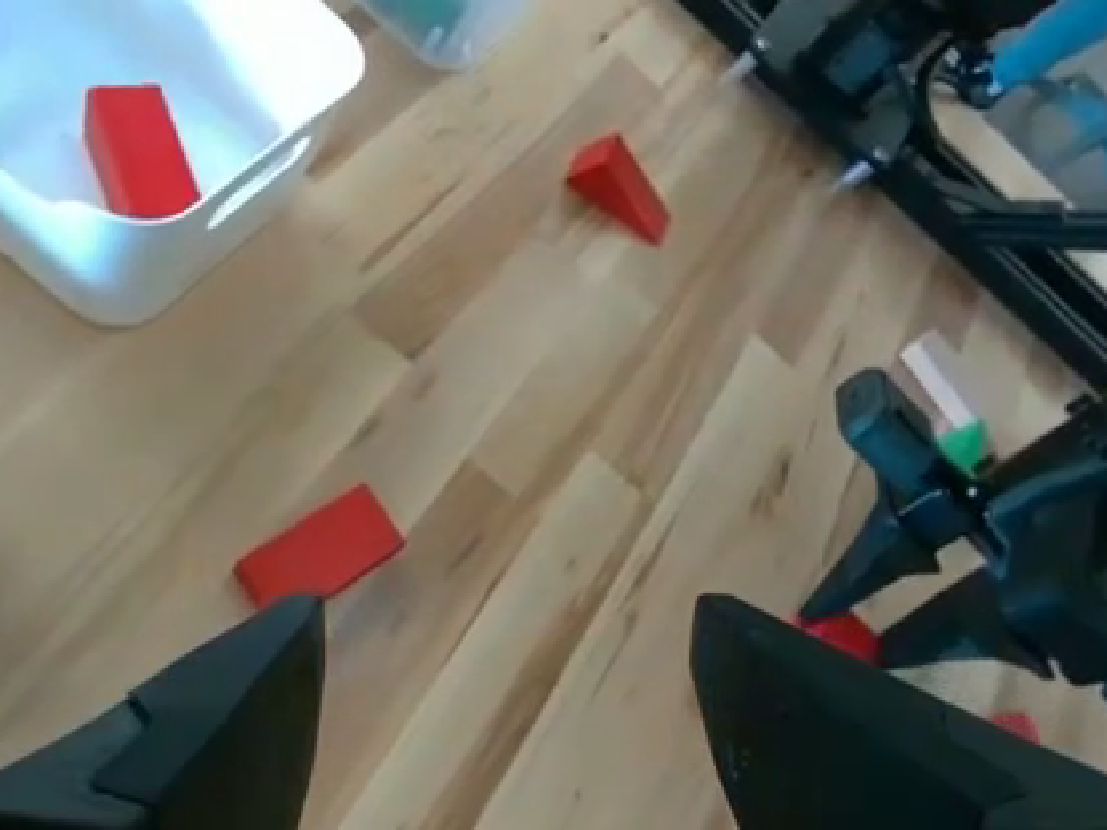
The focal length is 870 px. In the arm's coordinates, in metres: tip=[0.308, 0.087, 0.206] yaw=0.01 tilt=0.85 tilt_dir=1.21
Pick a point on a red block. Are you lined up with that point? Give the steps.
Red block: pixel (320, 544)
Going straight down, the gripper lands at: (228, 790)
Offset right in the image ≈ 0.024 m
Offset up in the image ≈ 0.089 m
Image right, in the arm's axes = (cos(yaw), sin(yaw)) = (cos(0.01), sin(0.01)) = (1.000, 0.010)
Image up, in the arm's axes = (-sin(yaw), cos(yaw)) = (-0.010, 1.000)
Move = offset right · image right + offset up · image up = 0.024 · (1.000, 0.010) + 0.089 · (-0.010, 1.000) = (0.023, 0.089) m
Target = tip + move = (0.308, 0.087) + (0.023, 0.089) = (0.331, 0.176) m
Length of the move = √(0.023² + 0.089²) = 0.092 m
Lined up (within 0.02 m)? 0.092 ≥ 0.02, so no
